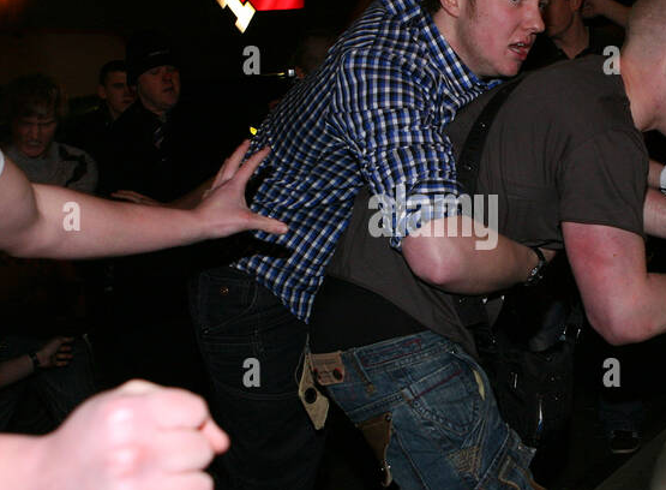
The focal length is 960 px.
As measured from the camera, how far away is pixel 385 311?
2230 millimetres

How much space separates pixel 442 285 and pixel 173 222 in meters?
0.57

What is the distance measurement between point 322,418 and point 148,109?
2.45 m

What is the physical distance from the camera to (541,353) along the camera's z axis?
92.5 inches

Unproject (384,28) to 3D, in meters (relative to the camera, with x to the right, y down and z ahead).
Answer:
(0.13, -0.52, 2.32)

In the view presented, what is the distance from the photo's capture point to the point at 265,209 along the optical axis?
8.05 ft

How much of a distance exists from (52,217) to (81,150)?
313cm

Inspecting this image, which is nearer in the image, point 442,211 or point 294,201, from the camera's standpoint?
point 442,211

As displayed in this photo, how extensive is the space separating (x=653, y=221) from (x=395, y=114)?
109 centimetres

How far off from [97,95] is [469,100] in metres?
7.78

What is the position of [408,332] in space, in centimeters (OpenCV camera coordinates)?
(18, 20, 221)

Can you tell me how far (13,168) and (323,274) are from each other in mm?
869

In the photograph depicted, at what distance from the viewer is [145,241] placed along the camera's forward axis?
200cm

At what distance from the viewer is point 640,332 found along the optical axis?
2084 millimetres

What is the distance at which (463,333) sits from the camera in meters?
2.27

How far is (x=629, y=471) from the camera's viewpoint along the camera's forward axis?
4093 mm

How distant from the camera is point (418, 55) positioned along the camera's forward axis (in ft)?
7.47

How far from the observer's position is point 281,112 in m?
2.52

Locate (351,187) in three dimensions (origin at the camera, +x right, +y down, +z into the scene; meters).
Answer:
(0.05, -0.14, 2.39)
